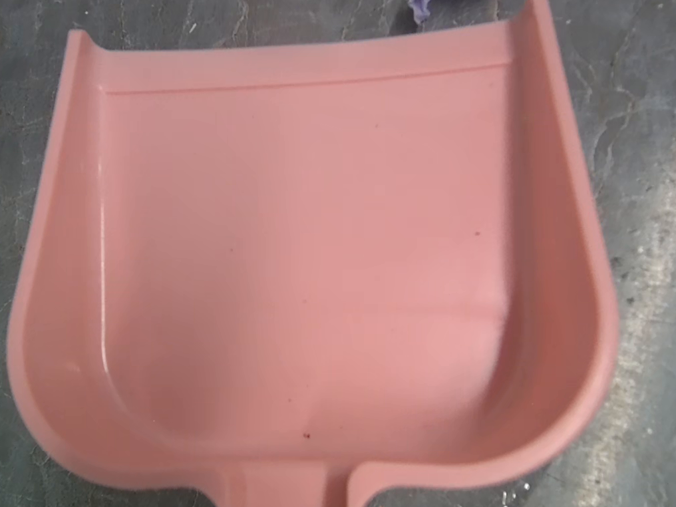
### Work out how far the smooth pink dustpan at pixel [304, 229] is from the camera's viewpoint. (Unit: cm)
Roughly 14.7 centimetres from the viewpoint.

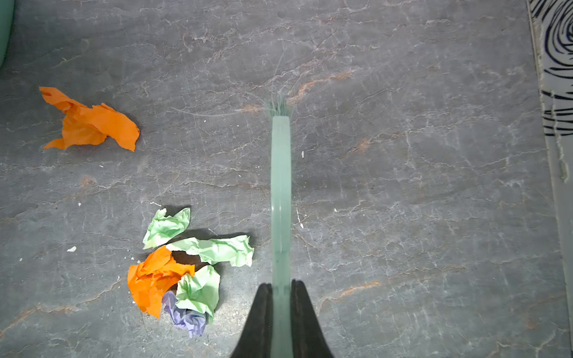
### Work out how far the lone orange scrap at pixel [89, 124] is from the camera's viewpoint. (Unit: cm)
Roughly 25.9 centimetres from the viewpoint.

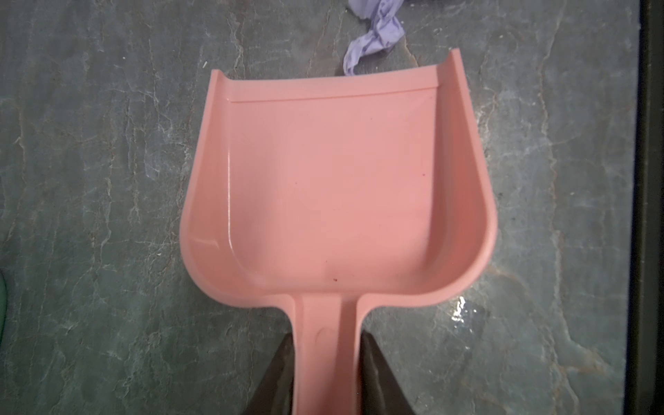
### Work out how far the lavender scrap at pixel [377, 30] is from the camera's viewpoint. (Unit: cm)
Roughly 16.8 centimetres from the viewpoint.

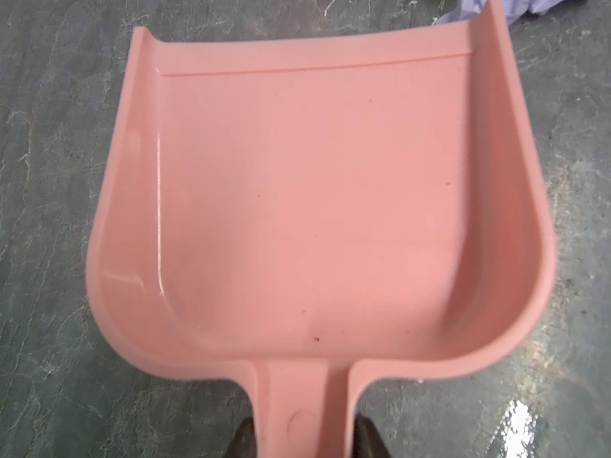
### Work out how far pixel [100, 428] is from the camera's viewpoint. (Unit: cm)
Roughly 19.8 centimetres from the viewpoint.

